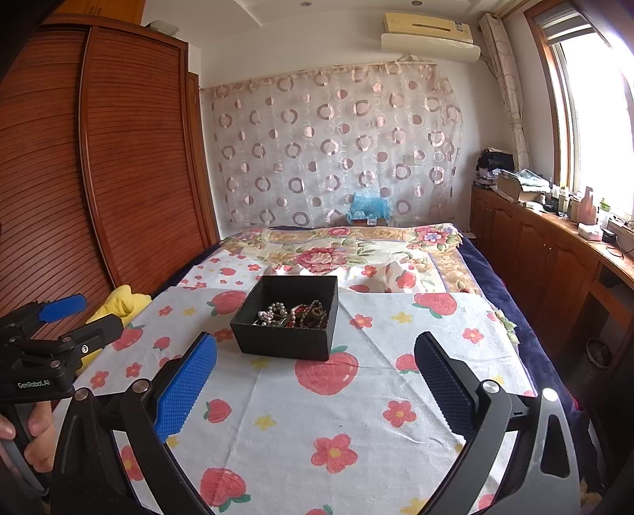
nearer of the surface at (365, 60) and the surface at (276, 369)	the surface at (276, 369)
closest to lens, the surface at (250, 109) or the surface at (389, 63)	the surface at (389, 63)
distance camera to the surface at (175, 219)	112 centimetres
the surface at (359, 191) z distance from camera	205 centimetres
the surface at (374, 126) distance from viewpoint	175 centimetres
